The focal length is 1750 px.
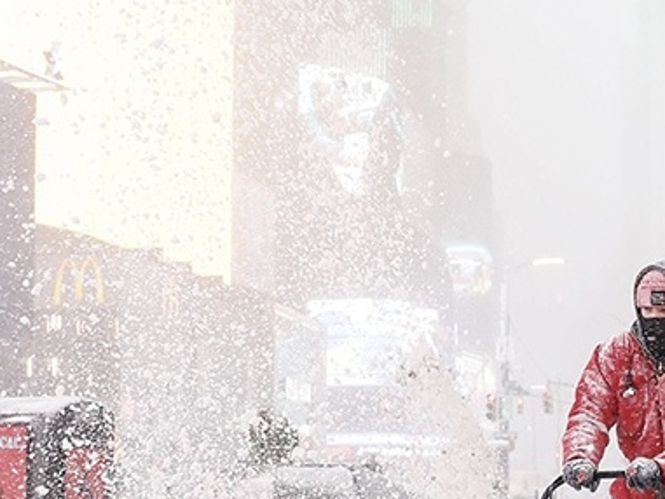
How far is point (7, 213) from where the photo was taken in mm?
62743

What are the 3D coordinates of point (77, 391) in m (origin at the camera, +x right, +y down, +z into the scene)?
(-10.69, 5.97, 73.32)

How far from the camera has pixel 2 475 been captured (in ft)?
38.3

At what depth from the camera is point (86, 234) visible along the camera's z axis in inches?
3162

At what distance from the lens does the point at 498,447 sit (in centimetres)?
3304

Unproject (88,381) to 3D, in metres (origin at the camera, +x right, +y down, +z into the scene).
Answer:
(-10.56, 5.70, 75.52)

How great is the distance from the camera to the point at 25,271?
63.4m

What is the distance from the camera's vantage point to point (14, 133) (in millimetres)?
63714

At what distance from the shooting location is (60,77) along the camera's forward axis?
68.6 metres

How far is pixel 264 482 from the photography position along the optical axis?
2135 centimetres

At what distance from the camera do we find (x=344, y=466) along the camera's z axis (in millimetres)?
16787
